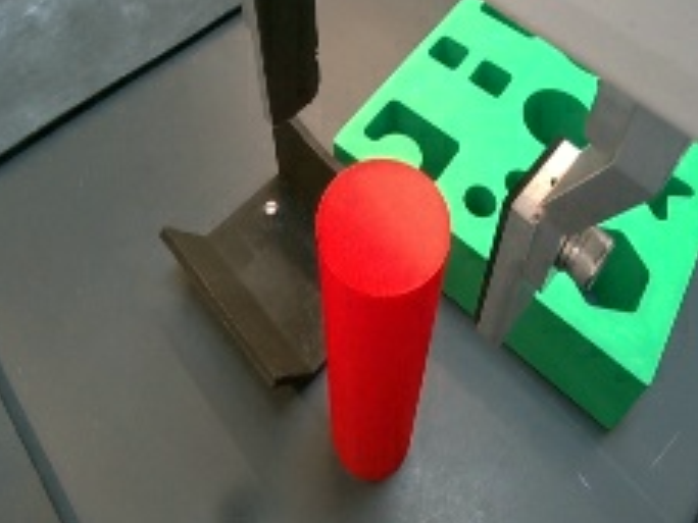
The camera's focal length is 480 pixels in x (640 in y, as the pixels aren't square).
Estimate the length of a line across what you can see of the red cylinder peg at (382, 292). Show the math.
Actual size ≈ 15.0 cm
Edge pixels: (382, 160), (382, 478)
Apparent size = 478 − 160 = 318 px
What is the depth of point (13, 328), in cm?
32.5
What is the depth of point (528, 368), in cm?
31.7
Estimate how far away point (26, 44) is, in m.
0.398
